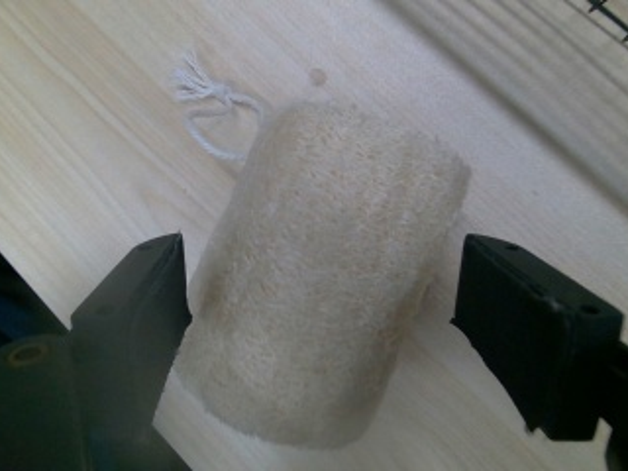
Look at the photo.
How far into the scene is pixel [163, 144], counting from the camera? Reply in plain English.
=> The z-distance from the camera to pixel [163, 144] is 16.5cm.
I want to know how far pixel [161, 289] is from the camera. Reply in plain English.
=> The camera is separated from pixel [161, 289] by 7.9cm.
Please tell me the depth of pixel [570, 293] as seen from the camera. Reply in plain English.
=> The estimated depth of pixel [570, 293] from the camera is 7.5cm.
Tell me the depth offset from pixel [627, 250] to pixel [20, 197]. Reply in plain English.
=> The depth gap between pixel [627, 250] and the farther pixel [20, 197] is 4.0cm.
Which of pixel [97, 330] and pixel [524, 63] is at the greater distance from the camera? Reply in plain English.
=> When pixel [97, 330] and pixel [524, 63] are compared by camera distance, the farther is pixel [524, 63].
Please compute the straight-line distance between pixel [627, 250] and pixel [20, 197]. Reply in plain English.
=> The distance of pixel [627, 250] from pixel [20, 197] is about 23.3cm.
